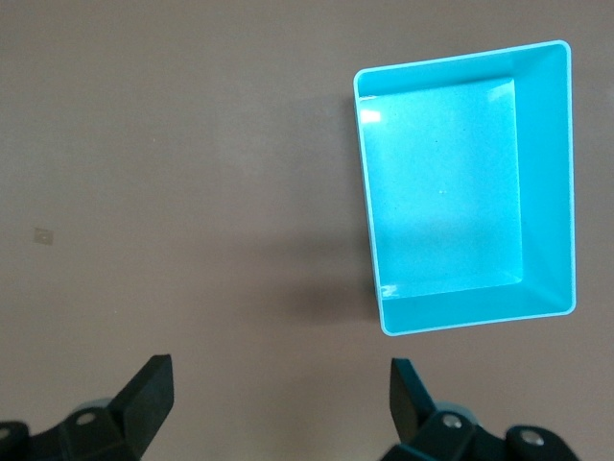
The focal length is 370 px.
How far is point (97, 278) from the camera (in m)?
0.56
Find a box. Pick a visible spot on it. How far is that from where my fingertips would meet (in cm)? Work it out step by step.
Where the fingertips would meet: pixel (284, 367), depth ≈ 16.4 cm
Box: pixel (547, 173), depth ≈ 46.6 cm
Forward = object depth - fingertip depth = 46.6 - 16.4 = 30.2 cm
Right of the fingertips ≈ 31.2 cm
Down from the fingertips ≈ -13.4 cm
Straight-line distance = √(forward² + right² + down²) = √(30.2² + 31.2² + (-13.4)²) = 45.4 cm
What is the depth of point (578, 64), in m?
0.50
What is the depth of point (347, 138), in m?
0.52
